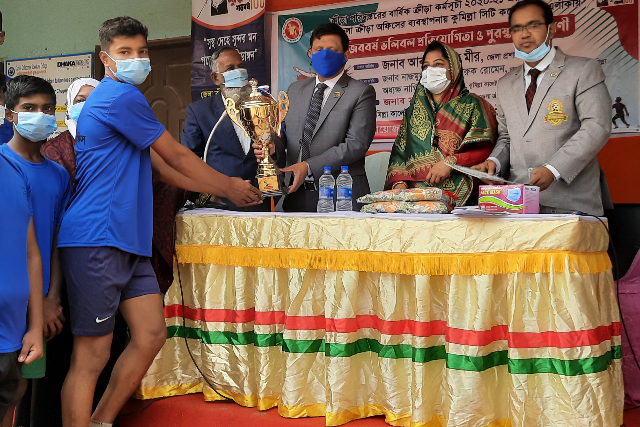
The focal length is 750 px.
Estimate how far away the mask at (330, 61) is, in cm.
327.0
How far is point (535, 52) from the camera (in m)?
2.820
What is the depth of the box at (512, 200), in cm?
266.0
